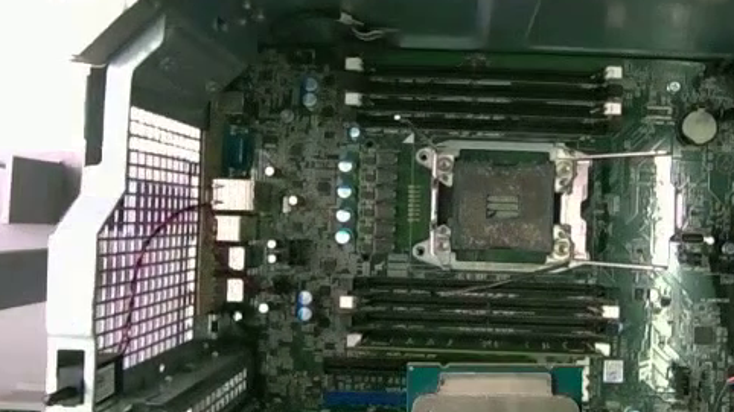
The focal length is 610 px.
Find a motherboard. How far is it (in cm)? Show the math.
Position in the image: (425, 206)
Opposite edges: (211, 272), (724, 281)
Size in pixels = √((724 - 211)² + (281 - 272)²) = 513 px
True size ≈ 29.6 cm
Distance from the camera = focal length × true size / size in pixels = 610 × 29.6 / 513 = 35.2 cm
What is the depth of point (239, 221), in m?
0.327
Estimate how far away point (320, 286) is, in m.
0.353
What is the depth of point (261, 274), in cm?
35.0
